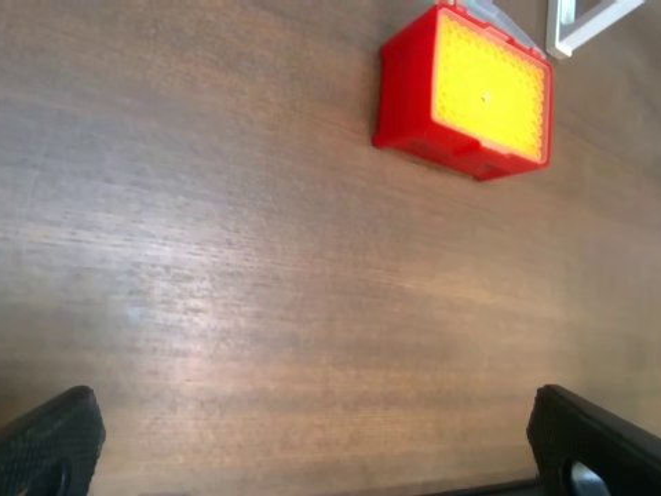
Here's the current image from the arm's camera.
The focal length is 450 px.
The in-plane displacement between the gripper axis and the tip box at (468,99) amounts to 0.094m to the right and 0.031m up.
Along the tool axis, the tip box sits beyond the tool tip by 0.247m.
